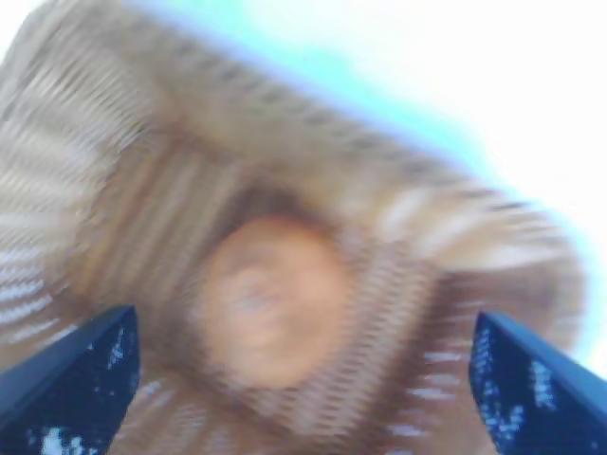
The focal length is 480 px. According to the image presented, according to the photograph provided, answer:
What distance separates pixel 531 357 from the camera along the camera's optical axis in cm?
9.5

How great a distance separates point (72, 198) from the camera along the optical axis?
271mm

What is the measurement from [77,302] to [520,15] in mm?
287

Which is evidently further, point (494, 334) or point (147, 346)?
point (147, 346)

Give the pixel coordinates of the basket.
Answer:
(455, 238)

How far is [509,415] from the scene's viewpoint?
0.341 ft

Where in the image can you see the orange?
[270,299]

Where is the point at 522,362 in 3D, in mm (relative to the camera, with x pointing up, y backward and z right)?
(-29, -99, 43)

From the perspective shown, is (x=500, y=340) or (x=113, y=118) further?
(x=113, y=118)

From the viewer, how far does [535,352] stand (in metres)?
0.098

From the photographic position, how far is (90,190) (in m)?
0.278

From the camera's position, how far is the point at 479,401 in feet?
0.386

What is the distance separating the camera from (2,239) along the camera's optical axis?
0.242 metres

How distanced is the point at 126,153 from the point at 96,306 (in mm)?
88

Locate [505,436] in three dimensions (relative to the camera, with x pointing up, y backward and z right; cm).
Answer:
(-4.7, -10.6, 4.3)

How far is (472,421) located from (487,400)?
0.134m

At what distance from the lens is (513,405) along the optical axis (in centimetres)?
10.2
